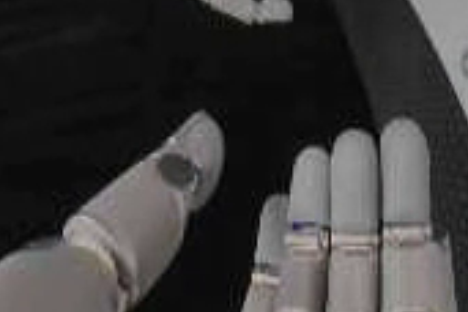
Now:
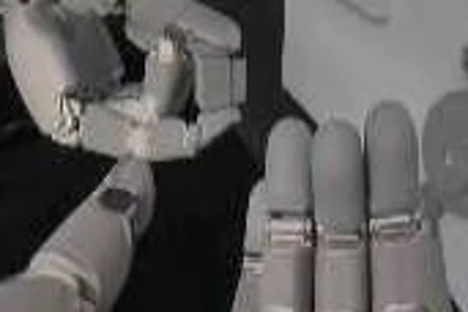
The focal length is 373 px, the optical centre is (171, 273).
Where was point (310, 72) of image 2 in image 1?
out of view
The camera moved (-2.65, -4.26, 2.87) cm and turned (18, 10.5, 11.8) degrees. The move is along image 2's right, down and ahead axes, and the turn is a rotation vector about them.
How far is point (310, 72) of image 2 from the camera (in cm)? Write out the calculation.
In image 1: out of view, so can't triangulate
Depth by eye ≈ 34.4 cm
